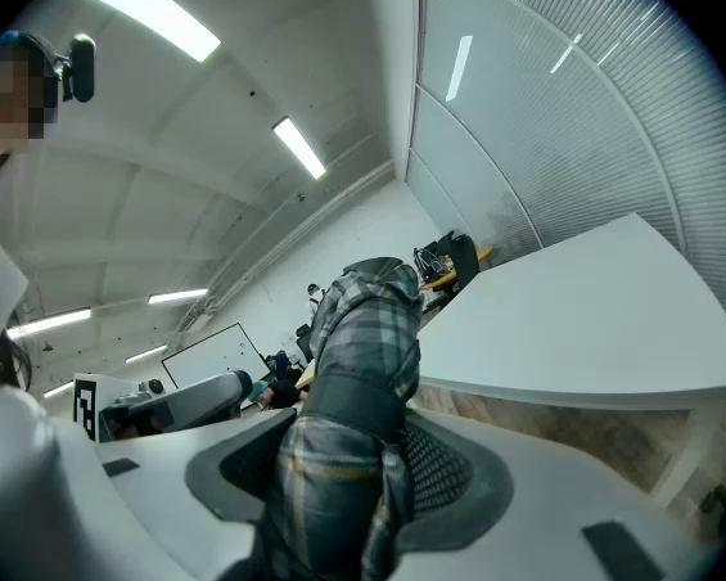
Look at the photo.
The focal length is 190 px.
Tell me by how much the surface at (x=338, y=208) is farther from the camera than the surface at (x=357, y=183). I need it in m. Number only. 0.53
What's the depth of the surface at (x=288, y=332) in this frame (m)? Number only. 3.97
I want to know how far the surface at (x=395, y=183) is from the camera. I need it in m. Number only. 3.54
